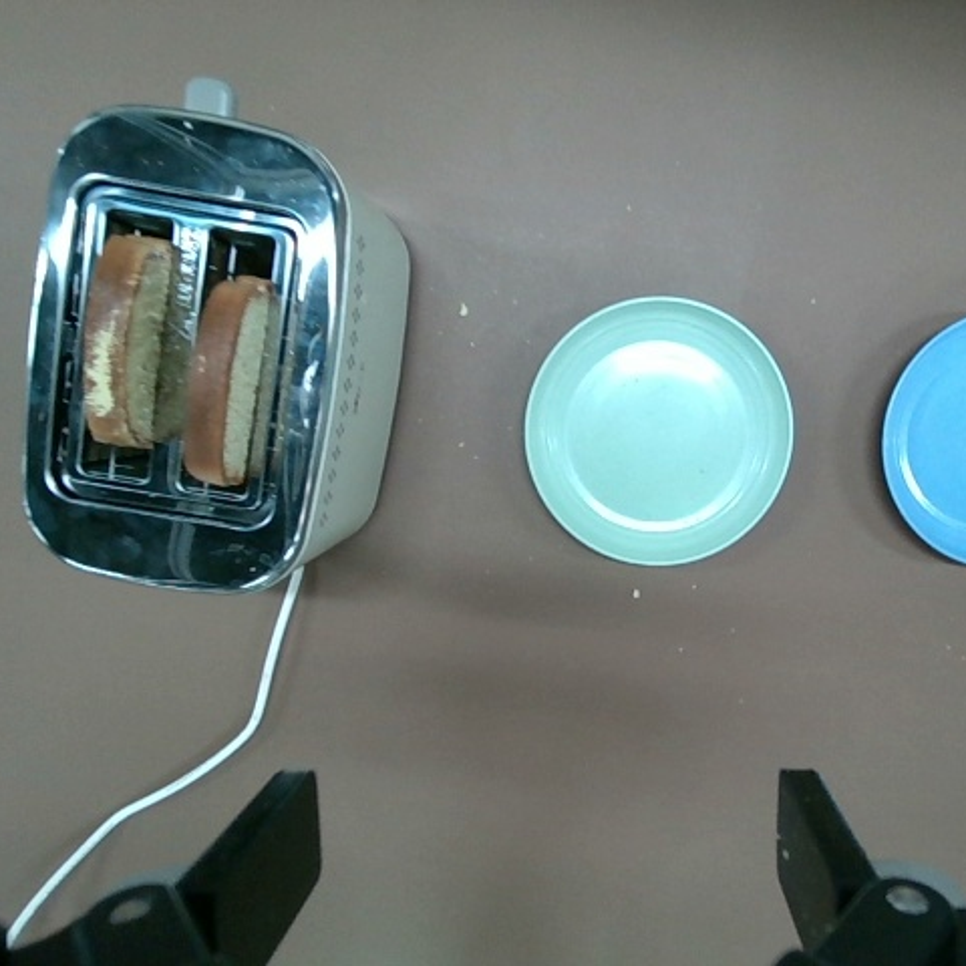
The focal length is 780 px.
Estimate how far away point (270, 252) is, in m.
0.449
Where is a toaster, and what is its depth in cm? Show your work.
Pixel: (246, 200)
Edges: (186, 589), (241, 123)
Apparent size = sqrt((241 - 186)^2 + (589 - 123)^2) = 469 px
Physical size: about 24.5 cm
Depth = focal length * physical size / apparent size = 780 * 24.5 / 469 = 40.7 cm
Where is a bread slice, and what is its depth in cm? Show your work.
Pixel: (131, 290)
Edges: (110, 443), (136, 237)
Apparent size = sqrt((136 - 110)^2 + (443 - 237)^2) = 208 px
Physical size: about 9.9 cm
Depth = focal length * physical size / apparent size = 780 * 9.9 / 208 = 37.1 cm
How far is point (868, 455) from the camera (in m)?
0.611
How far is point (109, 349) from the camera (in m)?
0.356
